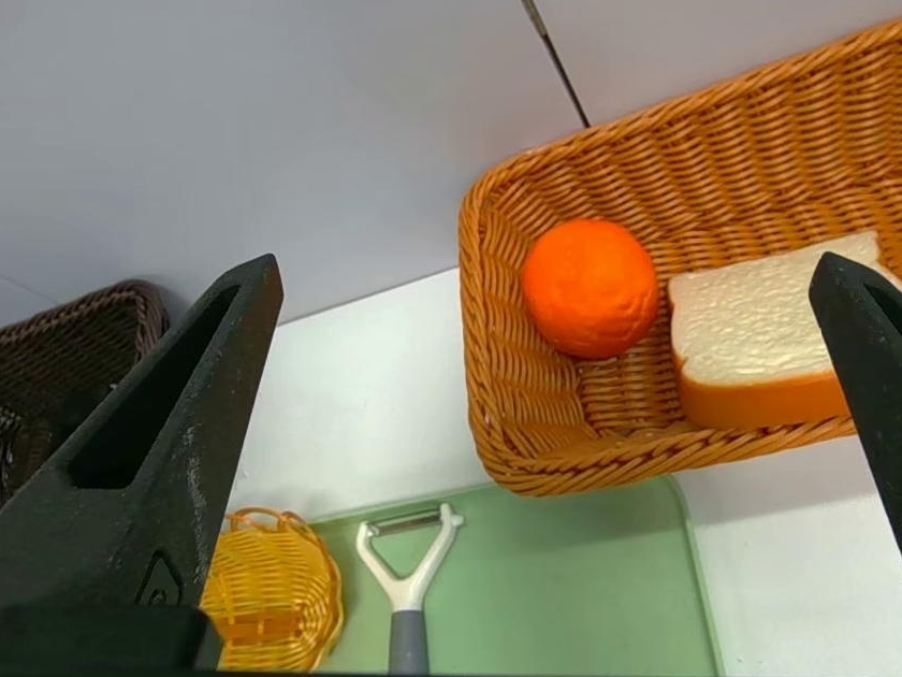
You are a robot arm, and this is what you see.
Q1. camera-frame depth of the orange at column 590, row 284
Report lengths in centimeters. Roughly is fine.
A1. The distance between the lens and the orange at column 590, row 284 is 36 centimeters.

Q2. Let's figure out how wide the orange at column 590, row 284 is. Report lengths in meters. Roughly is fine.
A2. To grasp the orange at column 590, row 284, the gripper must open about 0.07 meters.

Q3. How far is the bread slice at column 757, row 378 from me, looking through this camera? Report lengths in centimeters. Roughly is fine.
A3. The estimated depth of the bread slice at column 757, row 378 from the camera is 28 centimeters.

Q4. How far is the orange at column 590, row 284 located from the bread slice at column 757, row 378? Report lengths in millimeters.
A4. A string stretched from the orange at column 590, row 284 to the bread slice at column 757, row 378 would measure 106 millimeters.

